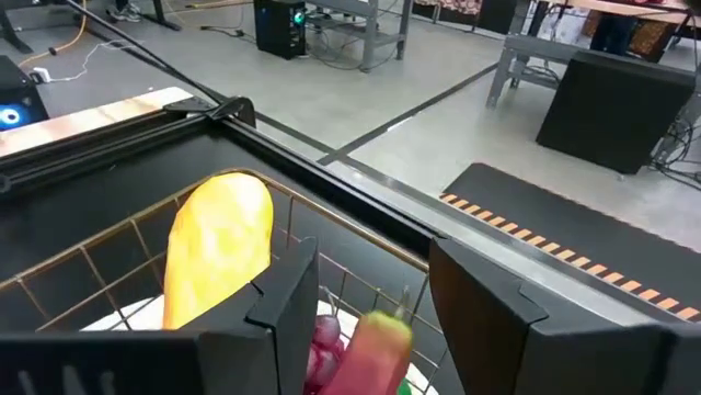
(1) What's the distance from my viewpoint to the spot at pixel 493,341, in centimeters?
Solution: Roughly 6.9 centimeters from the viewpoint.
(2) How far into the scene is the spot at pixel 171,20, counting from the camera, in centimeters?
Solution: Somewhere near 415.5 centimeters.
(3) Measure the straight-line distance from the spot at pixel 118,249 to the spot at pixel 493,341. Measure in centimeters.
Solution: Looks like 38.4 centimeters.
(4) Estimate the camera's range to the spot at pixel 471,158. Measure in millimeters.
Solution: It's about 2133 millimeters away.
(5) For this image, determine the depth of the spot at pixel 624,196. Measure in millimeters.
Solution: About 1894 millimeters.
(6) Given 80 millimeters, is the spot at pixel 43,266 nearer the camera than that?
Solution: nope
